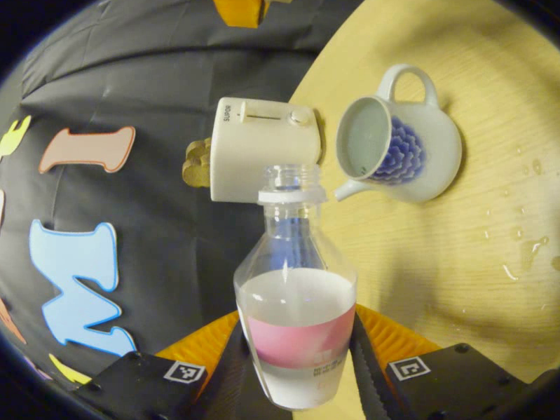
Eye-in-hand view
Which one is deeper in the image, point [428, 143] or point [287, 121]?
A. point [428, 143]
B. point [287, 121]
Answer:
B
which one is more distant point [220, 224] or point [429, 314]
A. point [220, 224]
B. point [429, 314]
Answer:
A
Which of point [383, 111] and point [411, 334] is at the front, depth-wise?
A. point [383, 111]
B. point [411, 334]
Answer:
B
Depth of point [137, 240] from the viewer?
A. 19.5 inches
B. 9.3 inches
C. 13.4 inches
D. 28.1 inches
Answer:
C
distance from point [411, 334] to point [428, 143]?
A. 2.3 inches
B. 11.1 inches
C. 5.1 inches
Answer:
C
